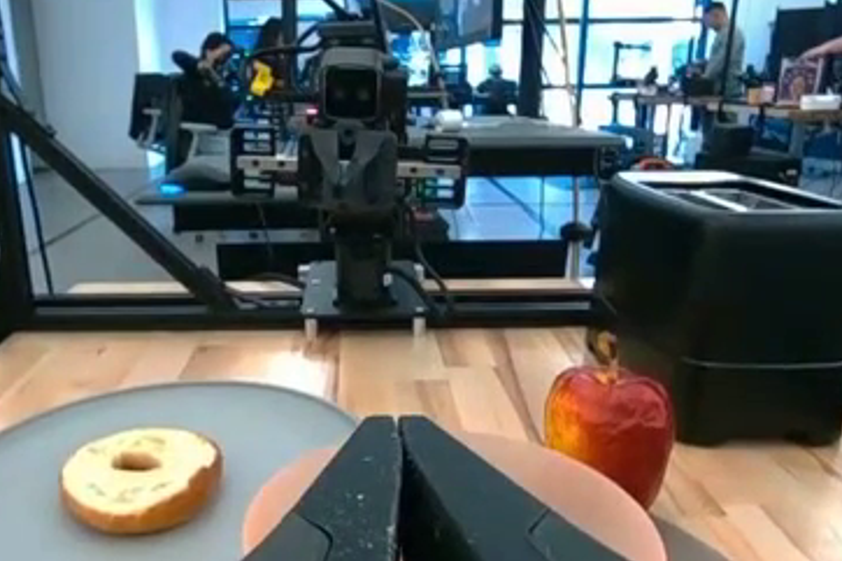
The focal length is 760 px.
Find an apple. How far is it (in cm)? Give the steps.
Position in the image: (608, 410)
Endpoints: (554, 384), (669, 456)
Apparent span = √((669 − 554)² + (456 − 384)²) = 136 px
True span ≈ 7.0 cm
Depth = focal length × true span ÷ apparent span = 760 × 7.0 ÷ 136 = 39.1 cm
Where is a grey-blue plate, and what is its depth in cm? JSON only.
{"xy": [15, 543], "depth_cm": 41.1}
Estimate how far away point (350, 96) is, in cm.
58.2
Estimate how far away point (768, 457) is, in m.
0.506
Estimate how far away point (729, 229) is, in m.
0.490
